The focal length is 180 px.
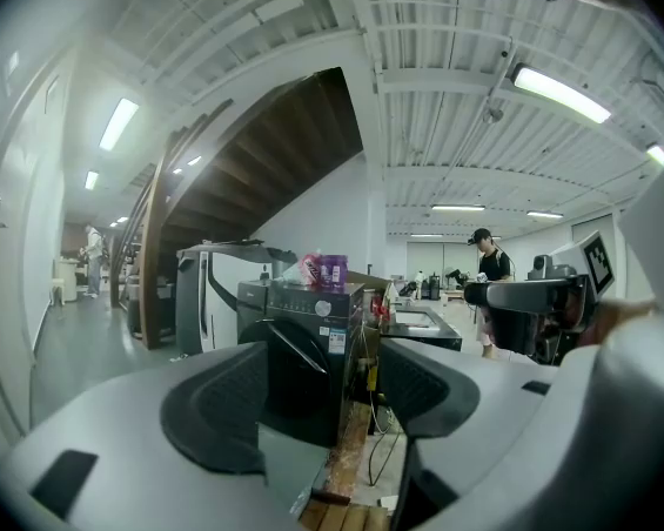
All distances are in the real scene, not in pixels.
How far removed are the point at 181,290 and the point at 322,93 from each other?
1930 millimetres

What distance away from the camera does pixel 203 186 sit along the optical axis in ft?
4.41

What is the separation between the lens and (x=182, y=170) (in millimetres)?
1392

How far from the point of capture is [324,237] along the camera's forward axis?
220.7 cm

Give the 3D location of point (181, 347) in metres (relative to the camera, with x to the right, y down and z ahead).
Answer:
(-1.141, 0.644, 1.045)

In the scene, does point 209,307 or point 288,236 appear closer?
point 209,307

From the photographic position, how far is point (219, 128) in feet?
3.95

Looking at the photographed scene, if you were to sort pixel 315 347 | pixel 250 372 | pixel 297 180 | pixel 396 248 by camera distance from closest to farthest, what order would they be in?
1. pixel 250 372
2. pixel 315 347
3. pixel 297 180
4. pixel 396 248

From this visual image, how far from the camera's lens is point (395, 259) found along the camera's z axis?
560.8cm

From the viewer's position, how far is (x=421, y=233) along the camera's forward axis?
16.512 feet

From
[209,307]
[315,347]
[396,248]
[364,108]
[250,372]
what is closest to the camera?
[250,372]

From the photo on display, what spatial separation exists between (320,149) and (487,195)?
369.6cm

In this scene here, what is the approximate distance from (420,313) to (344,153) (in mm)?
2042

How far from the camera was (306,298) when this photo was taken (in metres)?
0.72

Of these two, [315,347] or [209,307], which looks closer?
[315,347]

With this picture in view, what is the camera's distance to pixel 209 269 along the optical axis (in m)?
1.03

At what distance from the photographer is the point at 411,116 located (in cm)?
149.9

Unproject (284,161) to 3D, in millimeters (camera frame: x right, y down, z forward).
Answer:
(-514, -1144, 1730)

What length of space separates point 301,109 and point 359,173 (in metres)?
1.12

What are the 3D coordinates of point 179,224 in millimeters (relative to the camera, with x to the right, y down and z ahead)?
(-1622, -416, 1497)

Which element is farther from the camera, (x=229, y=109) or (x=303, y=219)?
(x=303, y=219)

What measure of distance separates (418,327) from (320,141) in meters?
2.00

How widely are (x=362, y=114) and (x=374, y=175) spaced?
117.3 cm
